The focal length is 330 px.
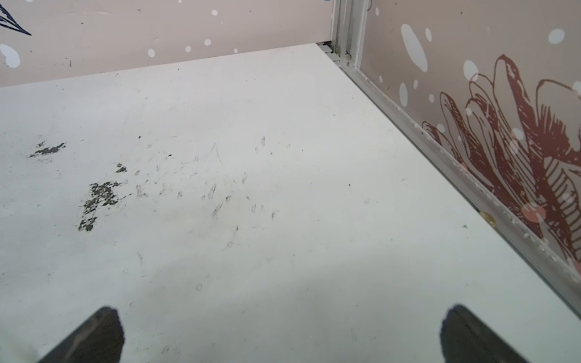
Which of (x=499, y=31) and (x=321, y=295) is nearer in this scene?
(x=321, y=295)

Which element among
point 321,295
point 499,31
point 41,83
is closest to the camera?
point 321,295

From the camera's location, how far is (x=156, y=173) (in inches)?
11.29

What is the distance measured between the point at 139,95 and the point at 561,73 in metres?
0.399

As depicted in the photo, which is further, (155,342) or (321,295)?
(321,295)

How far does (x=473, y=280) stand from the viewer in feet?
0.750

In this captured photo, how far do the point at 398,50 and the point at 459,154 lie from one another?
0.146 meters

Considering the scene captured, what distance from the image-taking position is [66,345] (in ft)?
0.264

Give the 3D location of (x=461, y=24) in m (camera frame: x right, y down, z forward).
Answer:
(0.165, -0.143, 0.305)

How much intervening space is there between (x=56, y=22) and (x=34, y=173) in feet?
0.698

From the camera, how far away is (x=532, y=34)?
0.806ft

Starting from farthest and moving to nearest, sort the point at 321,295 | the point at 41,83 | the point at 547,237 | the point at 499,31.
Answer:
the point at 41,83 > the point at 547,237 > the point at 499,31 > the point at 321,295

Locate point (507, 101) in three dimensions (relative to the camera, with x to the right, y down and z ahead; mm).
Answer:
(190, -66, 285)

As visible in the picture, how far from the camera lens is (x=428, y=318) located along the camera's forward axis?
211mm

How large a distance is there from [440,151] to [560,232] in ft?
0.439

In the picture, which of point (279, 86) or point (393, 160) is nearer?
point (393, 160)

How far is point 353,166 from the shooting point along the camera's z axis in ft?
0.980

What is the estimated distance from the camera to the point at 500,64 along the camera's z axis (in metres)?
0.280

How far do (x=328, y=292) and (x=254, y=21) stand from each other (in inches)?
15.03

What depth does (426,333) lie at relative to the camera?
206 millimetres

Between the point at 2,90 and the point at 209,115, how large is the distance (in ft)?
0.844

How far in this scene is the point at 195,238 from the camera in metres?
0.244

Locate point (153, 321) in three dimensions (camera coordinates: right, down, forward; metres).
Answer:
(-0.082, 0.076, 0.205)
